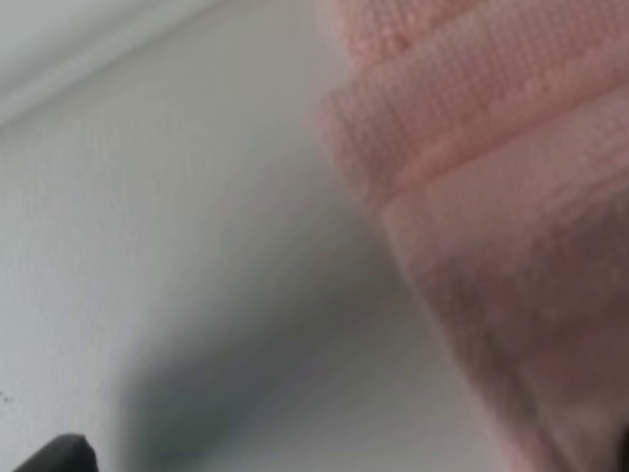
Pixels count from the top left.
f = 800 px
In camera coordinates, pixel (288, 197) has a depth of 12.1 centimeters.
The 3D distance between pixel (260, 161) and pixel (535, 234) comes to 4.2 centimeters.
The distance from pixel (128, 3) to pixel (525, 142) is 6.1 centimeters.
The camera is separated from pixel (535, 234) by 11.7 centimeters.
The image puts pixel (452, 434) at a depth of 13.0 centimeters.
